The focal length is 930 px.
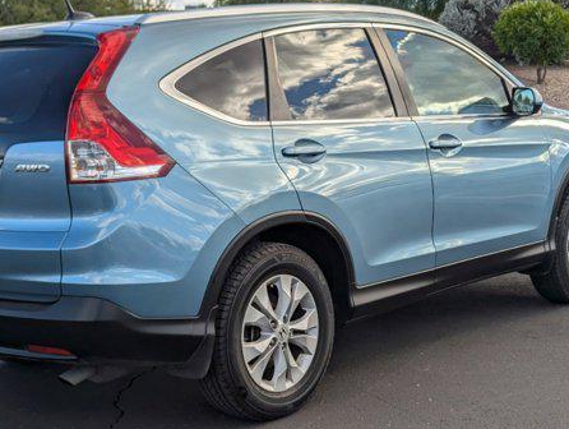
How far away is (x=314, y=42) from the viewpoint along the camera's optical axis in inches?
178

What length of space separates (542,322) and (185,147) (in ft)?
9.64

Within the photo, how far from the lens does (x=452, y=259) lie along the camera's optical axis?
4.98 metres

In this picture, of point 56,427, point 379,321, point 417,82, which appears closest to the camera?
point 56,427

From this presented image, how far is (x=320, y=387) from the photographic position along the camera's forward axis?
15.3 feet

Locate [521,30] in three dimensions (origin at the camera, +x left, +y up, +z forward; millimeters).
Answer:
(-3997, 3113, 16063)

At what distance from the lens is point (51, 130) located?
11.8 feet

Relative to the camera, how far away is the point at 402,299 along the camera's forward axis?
4.75 meters

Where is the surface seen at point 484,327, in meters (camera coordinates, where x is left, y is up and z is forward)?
(-1.21, -0.68, 5.66)

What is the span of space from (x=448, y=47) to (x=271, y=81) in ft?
4.75

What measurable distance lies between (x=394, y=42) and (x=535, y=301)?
221cm

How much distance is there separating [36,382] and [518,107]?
3.07 metres

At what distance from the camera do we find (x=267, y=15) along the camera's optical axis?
14.3 feet

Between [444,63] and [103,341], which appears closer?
[103,341]

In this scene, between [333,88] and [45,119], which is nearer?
[45,119]

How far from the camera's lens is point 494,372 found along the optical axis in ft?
15.8

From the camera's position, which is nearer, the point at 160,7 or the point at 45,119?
the point at 45,119

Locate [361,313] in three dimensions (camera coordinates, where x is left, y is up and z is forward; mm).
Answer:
(-377, -484, 4553)

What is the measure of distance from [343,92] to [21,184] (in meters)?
1.67

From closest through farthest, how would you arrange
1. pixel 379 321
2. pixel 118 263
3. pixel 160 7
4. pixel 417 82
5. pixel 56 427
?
pixel 118 263 < pixel 56 427 < pixel 417 82 < pixel 379 321 < pixel 160 7

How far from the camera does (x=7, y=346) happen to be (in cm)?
370

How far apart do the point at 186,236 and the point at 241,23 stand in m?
1.10

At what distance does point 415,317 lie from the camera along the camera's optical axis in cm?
594
